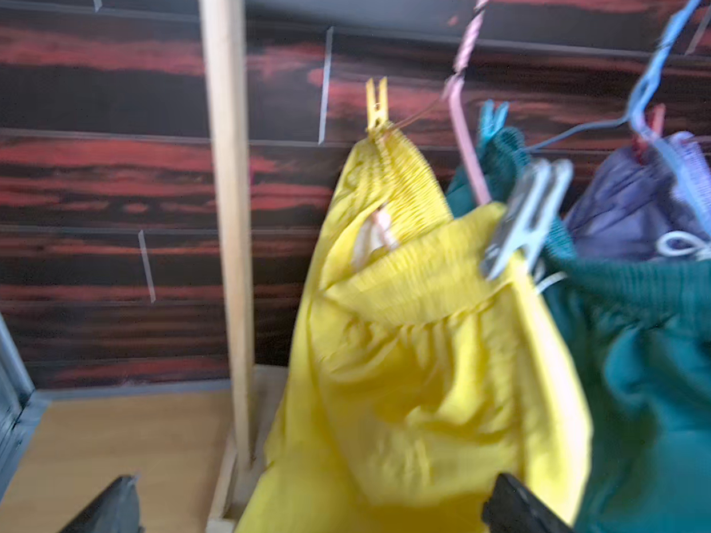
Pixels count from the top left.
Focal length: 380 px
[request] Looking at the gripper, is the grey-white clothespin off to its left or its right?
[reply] Right
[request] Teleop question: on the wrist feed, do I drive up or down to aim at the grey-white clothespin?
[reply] Up
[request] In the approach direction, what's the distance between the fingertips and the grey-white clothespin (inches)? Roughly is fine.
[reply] About 4 inches
